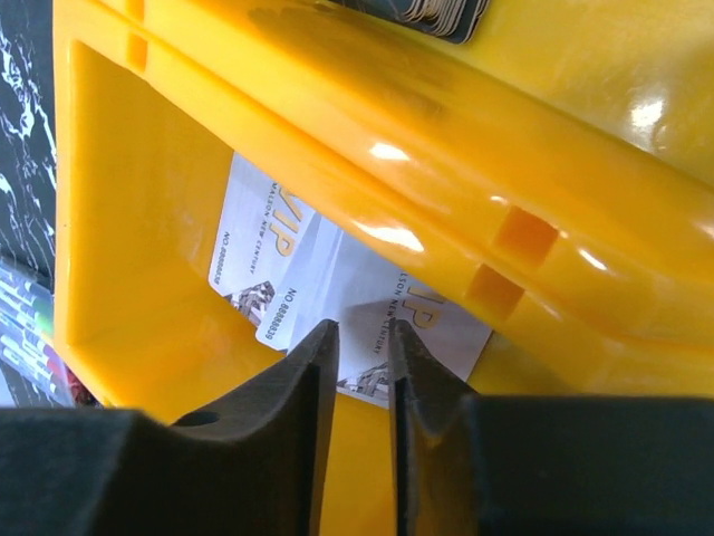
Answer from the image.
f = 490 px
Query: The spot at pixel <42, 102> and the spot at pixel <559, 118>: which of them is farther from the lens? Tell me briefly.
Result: Farther: the spot at pixel <42, 102>
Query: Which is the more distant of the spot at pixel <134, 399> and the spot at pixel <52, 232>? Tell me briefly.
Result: Probably the spot at pixel <52, 232>.
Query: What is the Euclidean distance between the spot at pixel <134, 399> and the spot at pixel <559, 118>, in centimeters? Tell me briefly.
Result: Close to 15.5 cm.
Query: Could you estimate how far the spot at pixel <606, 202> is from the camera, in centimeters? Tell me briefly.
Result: 7.3 cm from the camera.
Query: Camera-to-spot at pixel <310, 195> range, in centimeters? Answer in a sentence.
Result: The depth is 8.7 cm.
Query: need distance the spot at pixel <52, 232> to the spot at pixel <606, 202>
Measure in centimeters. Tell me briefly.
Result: Roughly 36.8 cm in a straight line.
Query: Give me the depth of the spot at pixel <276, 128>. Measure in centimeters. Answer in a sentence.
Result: It's about 8.7 cm away.
